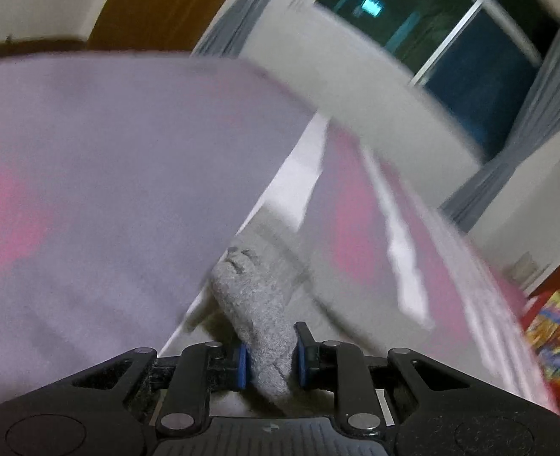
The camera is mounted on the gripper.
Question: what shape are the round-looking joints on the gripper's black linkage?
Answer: they're circular, like small discs.

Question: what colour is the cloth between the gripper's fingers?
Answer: light grey

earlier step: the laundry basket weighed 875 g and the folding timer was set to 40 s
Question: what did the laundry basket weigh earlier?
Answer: 875 g

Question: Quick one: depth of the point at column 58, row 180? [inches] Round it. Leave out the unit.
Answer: 6

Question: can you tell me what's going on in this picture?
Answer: a black gripper is holding a bunched-up piece of grey fabric over a bed-like surface with blurry windows and curtains behind it.

